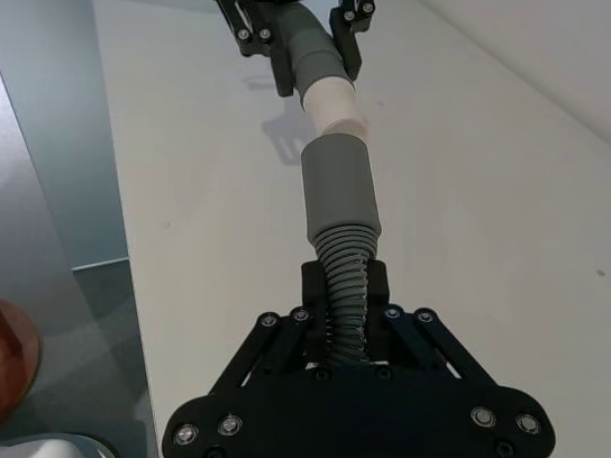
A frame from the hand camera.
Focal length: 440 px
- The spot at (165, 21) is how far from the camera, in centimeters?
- Around 49.9 centimeters.
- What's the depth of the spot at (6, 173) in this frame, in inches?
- Around 46.1 inches.
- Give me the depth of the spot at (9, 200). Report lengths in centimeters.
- Around 111.1 centimeters.
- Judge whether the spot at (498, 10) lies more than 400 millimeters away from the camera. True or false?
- True.
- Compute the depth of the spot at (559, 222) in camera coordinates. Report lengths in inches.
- Around 13.2 inches.
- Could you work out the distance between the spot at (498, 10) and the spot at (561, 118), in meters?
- Around 0.180 meters.
